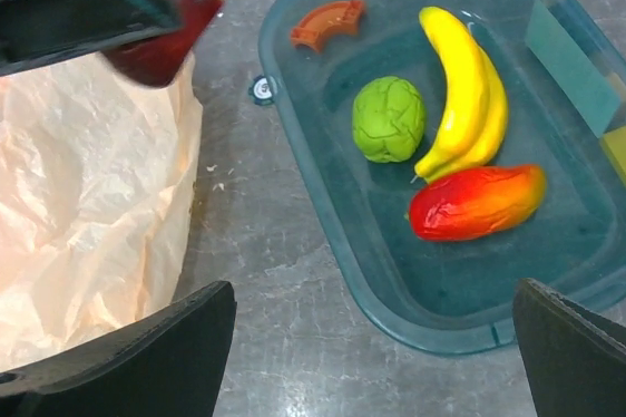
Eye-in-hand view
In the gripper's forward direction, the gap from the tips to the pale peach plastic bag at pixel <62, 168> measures 222 mm.
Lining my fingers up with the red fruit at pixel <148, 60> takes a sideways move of 104 mm left.
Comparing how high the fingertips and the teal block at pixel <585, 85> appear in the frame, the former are lower.
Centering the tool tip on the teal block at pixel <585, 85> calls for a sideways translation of 167 mm right.
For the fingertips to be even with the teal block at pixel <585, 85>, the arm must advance 254 mm.
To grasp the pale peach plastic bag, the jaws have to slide left.
